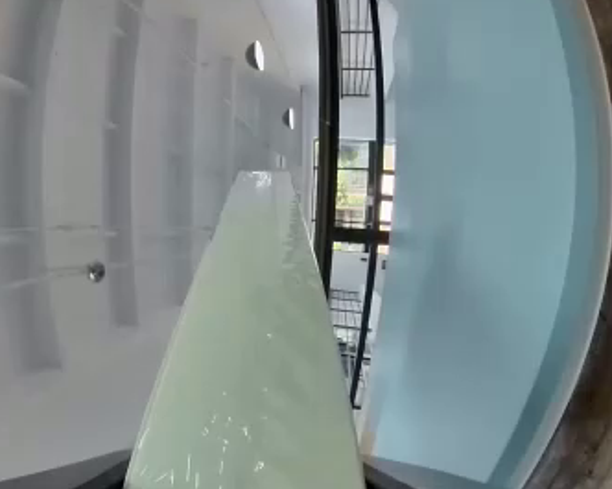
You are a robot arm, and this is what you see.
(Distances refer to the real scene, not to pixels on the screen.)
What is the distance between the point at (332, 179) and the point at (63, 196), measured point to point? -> Estimated: 258cm.
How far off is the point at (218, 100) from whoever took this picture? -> I'd say 473cm.
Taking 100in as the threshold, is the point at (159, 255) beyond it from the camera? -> Yes.
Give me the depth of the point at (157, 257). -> I'd say 351cm.
